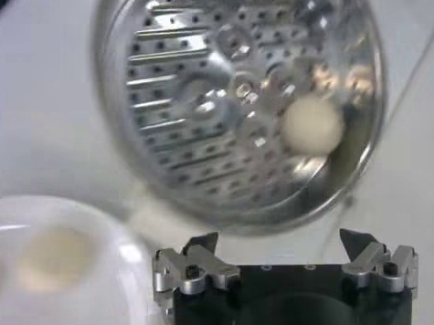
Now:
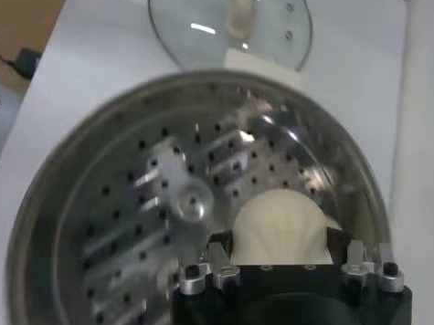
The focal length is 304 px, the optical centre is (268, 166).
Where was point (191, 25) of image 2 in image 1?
out of view
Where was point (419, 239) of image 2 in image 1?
[387, 180]
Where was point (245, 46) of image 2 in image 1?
out of view
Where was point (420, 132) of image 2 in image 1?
[421, 98]
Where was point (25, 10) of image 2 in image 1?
out of view
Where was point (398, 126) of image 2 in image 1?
[405, 89]
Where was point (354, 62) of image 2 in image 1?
[392, 17]
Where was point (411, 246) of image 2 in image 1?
[378, 185]
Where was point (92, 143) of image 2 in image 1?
out of view
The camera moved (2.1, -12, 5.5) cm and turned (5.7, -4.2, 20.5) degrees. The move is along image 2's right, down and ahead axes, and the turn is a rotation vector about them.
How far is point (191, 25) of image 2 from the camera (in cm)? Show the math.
Match in image 1: out of view, so can't triangulate
Depth by eye ≈ 48.3 cm
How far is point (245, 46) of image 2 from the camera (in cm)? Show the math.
Match in image 1: out of view, so can't triangulate
Depth by eye ≈ 50.0 cm
